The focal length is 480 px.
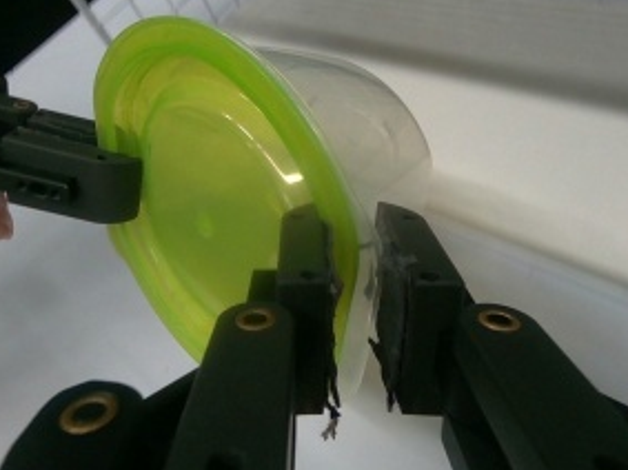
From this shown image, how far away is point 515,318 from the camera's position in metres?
0.072

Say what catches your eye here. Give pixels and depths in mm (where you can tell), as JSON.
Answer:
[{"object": "lid", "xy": [198, 180], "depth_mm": 142}, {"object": "clear tub wall", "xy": [365, 100]}]

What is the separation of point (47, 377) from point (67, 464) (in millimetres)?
231

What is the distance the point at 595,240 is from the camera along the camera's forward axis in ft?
0.626

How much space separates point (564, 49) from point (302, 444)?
229 millimetres

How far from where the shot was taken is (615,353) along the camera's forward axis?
0.180 m

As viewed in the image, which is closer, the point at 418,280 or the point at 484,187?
the point at 418,280

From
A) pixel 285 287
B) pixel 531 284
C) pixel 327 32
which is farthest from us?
pixel 327 32

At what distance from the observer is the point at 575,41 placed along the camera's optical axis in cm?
24.8

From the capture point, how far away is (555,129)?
22.3cm

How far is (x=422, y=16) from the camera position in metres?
0.294

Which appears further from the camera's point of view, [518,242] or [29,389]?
[29,389]

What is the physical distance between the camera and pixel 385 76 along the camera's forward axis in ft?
0.902

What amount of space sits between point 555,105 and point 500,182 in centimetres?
5.2

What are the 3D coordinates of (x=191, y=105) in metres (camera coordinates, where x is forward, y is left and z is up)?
(0.130, 0.033, 0.036)

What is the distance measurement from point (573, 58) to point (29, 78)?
439mm

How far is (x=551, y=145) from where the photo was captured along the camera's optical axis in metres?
0.219

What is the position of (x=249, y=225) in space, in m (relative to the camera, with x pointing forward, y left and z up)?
(0.134, 0.018, 0.003)
